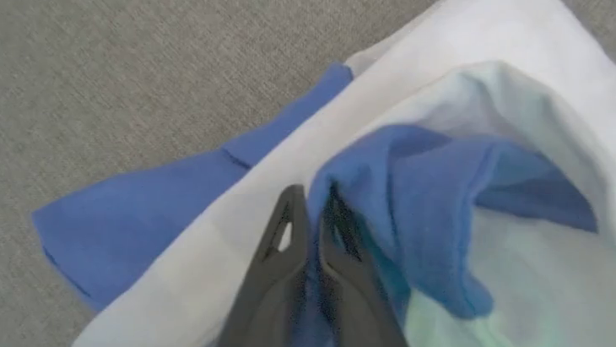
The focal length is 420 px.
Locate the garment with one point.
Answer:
[414,193]

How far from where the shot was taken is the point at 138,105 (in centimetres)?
13.9

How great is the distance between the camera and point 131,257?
0.135 meters

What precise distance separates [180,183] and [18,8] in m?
0.089

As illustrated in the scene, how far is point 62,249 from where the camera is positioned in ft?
0.441

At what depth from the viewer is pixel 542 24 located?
0.135 metres

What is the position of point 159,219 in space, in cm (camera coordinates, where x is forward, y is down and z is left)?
(13.4, 1.5, 4.8)

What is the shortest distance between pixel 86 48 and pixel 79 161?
40mm

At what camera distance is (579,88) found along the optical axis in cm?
13.6

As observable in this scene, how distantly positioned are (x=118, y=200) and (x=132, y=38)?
5.6cm

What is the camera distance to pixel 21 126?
0.458 feet

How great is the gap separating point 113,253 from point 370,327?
0.330 feet

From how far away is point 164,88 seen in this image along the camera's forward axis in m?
0.139

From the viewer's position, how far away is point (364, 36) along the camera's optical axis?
13.9 centimetres

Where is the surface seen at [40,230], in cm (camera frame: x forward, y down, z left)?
(13.3, 1.9, 8.7)
